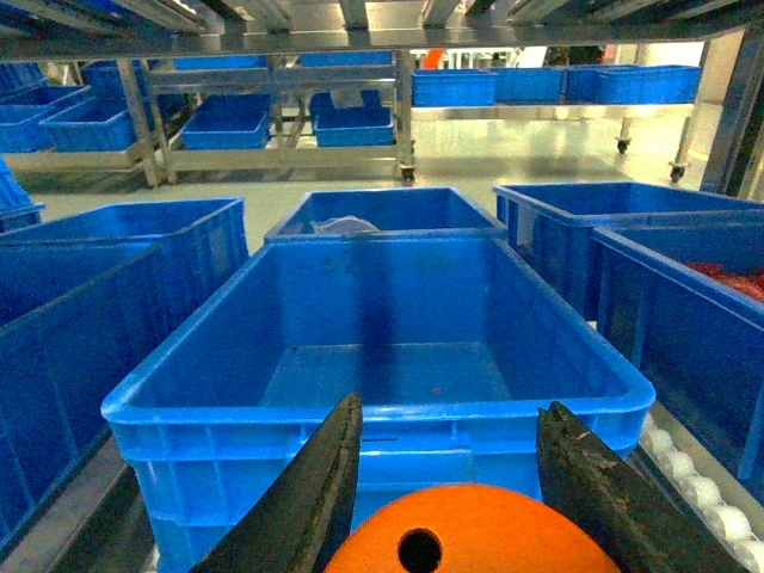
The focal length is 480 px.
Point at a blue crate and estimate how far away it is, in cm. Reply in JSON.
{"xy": [383, 411], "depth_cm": 27.3}
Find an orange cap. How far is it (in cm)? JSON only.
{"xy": [472, 530], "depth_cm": 6.5}
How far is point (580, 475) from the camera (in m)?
0.08
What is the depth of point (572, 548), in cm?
7.6
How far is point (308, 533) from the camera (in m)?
0.06
